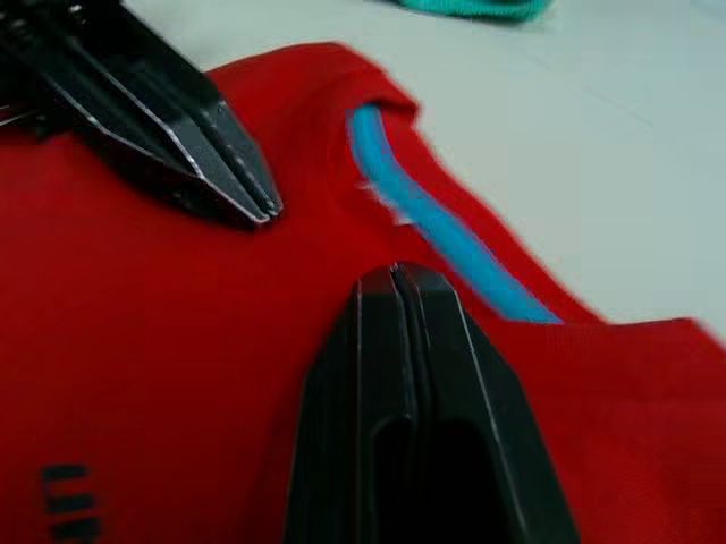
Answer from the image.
[request] Which has the larger depth value, the spot at pixel (356, 228) or the spot at pixel (412, 319)?
[reply] the spot at pixel (356, 228)
[request] Going by depth from the camera, is the spot at pixel (625, 374) the nearer one relative to the spot at pixel (526, 306)? Reply YES or NO.
[reply] YES
[request] What distance is there between the spot at pixel (526, 306) and the spot at pixel (412, 319) in cm?
[reply] approx. 4.5 centimetres
[request] How much farther off is the spot at pixel (492, 260) than the spot at pixel (494, 392) in cm?
[reply] approx. 5.2 centimetres
